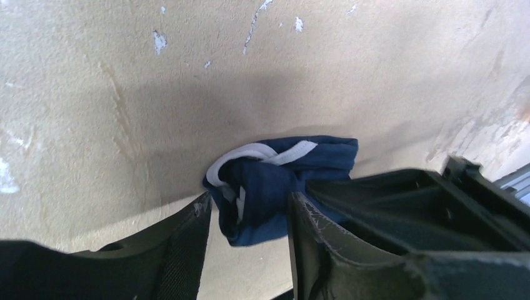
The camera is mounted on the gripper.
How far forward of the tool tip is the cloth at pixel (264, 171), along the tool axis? 1.4 cm
